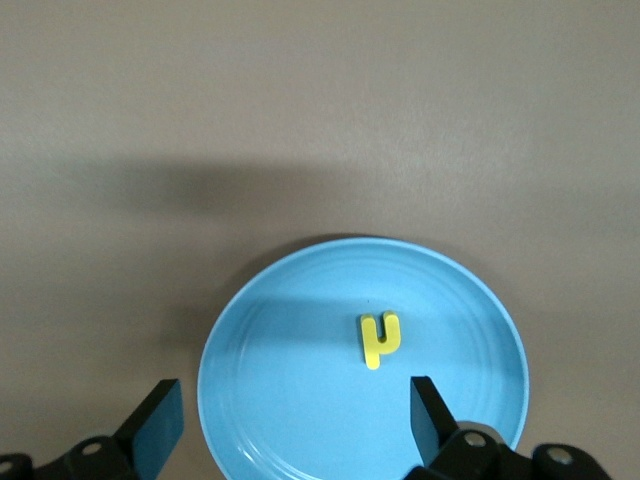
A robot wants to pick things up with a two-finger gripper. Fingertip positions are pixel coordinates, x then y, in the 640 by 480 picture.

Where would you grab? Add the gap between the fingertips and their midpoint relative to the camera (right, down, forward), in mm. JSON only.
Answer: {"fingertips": [[345, 340], [416, 336]], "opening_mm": 44, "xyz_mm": [36, 60, 240]}

